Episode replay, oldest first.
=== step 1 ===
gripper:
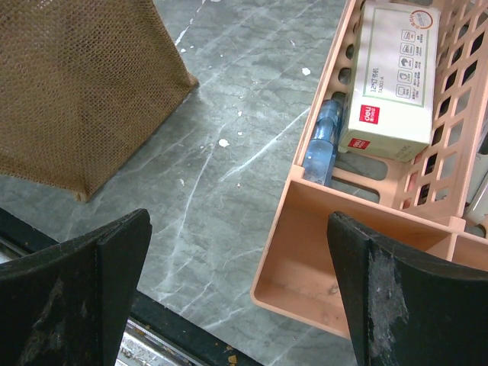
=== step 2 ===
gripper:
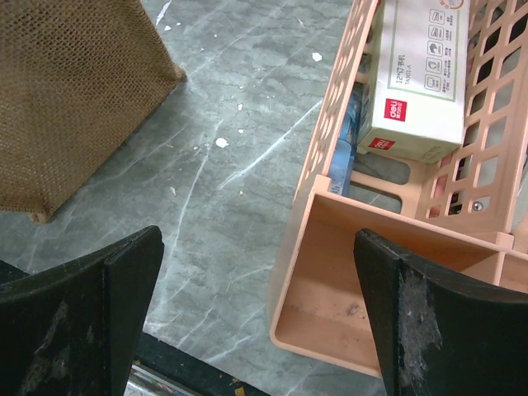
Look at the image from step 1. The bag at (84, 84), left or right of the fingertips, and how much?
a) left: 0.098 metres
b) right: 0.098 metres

a)

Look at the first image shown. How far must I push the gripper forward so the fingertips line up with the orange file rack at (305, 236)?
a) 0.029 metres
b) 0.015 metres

a)

